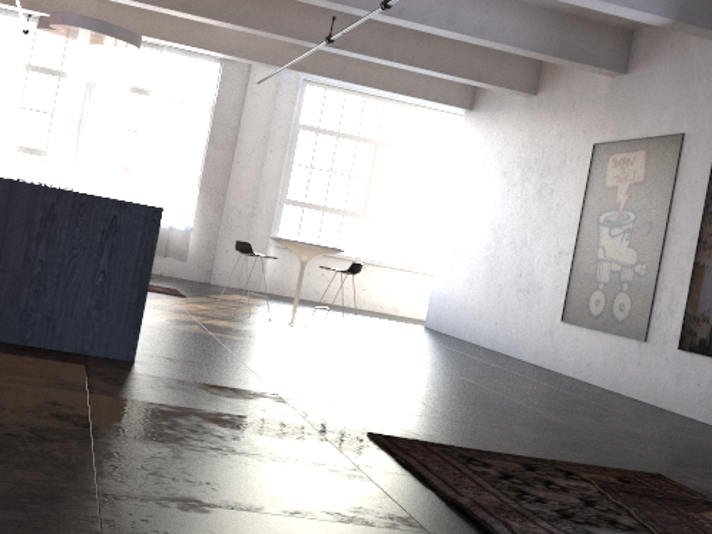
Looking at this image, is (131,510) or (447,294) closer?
(131,510)

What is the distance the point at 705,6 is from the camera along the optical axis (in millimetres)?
11126

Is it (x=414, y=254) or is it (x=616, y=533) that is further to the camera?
(x=414, y=254)

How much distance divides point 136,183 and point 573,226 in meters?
9.15

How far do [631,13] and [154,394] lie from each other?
6428 mm

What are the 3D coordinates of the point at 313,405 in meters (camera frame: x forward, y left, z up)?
(7.28, 0.24, -0.79)

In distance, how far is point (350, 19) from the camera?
16333 mm

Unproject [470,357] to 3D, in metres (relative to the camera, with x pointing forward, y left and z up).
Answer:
(14.41, -1.31, -1.03)

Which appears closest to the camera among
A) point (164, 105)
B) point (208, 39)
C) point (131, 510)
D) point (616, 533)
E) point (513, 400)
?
point (131, 510)

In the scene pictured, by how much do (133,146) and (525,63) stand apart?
24.7 feet

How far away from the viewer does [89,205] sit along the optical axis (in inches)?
307

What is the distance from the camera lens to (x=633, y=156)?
13.5 metres

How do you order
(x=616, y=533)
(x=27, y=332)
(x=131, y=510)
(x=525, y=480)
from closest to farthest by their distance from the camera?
(x=131, y=510)
(x=616, y=533)
(x=525, y=480)
(x=27, y=332)

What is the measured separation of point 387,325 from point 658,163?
249 inches

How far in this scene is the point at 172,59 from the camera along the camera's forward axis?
21.4 meters

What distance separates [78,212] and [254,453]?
2.98m

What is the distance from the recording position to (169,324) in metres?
11.4

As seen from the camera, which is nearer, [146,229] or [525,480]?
[525,480]

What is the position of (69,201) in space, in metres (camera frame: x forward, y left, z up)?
(7.78, 1.71, 0.40)

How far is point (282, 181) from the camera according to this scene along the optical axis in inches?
869

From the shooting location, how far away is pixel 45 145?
2116 cm

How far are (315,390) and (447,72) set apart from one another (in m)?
9.26

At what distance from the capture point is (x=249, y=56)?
18932 millimetres
